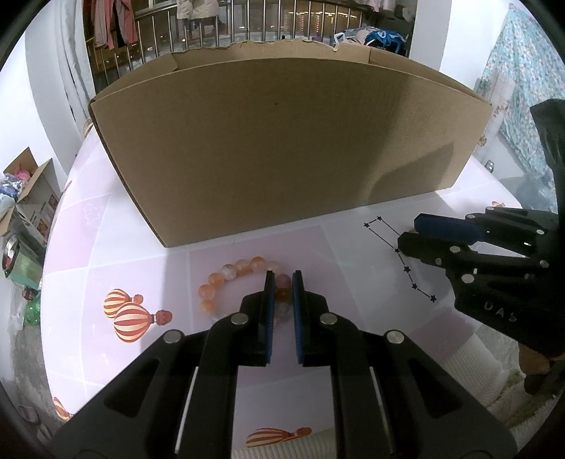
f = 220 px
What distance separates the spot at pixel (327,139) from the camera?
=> about 3.9 inches
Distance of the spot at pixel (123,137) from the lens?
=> about 2.6 inches
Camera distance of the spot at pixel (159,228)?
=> about 4.6 inches
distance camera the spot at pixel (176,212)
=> about 4.3 inches
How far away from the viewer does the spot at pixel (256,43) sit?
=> about 7.5 inches
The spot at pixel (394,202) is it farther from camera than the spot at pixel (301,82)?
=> yes
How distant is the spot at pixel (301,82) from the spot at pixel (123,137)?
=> about 3.0 inches
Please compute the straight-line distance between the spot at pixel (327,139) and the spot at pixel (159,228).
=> about 4.2 inches
